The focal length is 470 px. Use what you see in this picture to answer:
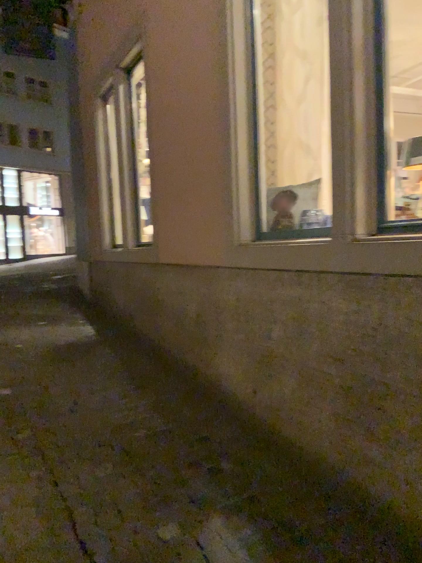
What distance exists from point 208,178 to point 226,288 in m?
0.83

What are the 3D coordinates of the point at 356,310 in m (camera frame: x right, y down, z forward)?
(0.66, 0.16, 2.11)

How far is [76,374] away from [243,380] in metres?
1.61

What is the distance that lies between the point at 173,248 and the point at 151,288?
596 mm

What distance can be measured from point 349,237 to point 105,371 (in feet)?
8.33

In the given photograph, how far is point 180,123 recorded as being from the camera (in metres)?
3.79

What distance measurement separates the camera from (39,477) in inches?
96.0

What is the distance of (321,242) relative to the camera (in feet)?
7.75

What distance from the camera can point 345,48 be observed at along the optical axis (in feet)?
6.99

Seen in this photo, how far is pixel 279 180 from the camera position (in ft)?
10.5

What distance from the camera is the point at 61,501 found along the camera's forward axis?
7.36ft

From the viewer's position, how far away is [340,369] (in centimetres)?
221

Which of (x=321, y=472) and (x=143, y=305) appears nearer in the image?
(x=321, y=472)

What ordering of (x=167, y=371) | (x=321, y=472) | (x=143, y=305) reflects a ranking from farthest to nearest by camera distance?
(x=143, y=305) → (x=167, y=371) → (x=321, y=472)

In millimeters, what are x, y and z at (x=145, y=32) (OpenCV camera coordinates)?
(-618, -2304, 4453)

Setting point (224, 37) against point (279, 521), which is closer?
point (279, 521)

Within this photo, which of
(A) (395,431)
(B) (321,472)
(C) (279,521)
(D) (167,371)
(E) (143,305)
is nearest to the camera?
(A) (395,431)

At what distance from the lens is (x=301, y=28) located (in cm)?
298

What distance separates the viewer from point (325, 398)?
2314 mm

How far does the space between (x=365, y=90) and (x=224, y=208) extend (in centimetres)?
129

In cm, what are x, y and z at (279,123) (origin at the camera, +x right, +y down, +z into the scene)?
(46, -101, 312)

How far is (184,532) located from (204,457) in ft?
1.97

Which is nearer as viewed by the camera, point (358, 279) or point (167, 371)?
point (358, 279)
